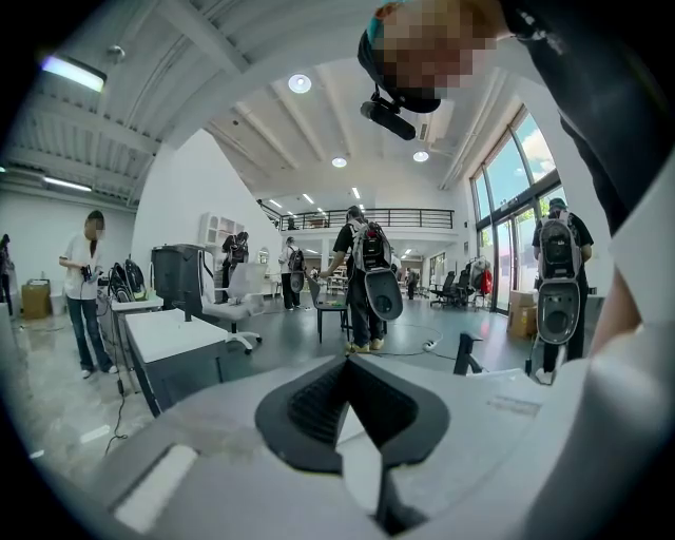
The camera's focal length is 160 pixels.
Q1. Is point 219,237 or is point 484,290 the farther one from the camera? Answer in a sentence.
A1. Point 484,290 lies farther out.

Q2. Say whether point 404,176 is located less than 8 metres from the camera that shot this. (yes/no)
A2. yes

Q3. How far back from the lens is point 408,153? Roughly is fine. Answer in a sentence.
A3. Its depth is about 4.7 metres.

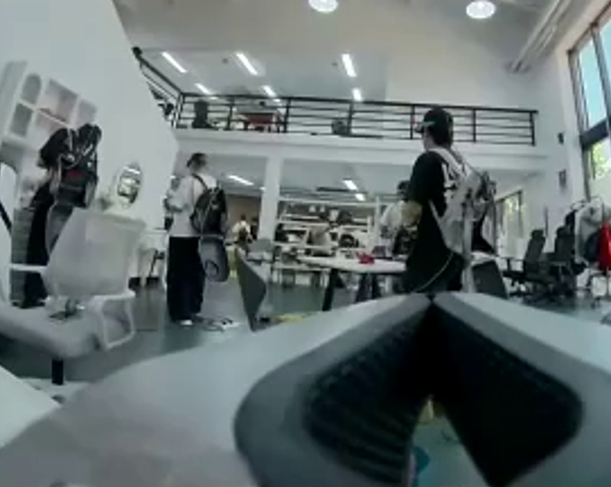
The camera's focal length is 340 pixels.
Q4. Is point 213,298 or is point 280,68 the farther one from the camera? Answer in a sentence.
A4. Point 280,68 lies farther out.

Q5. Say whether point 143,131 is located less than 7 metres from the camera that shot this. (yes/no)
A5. yes

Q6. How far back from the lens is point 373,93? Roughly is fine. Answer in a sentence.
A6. Its depth is about 6.4 metres.

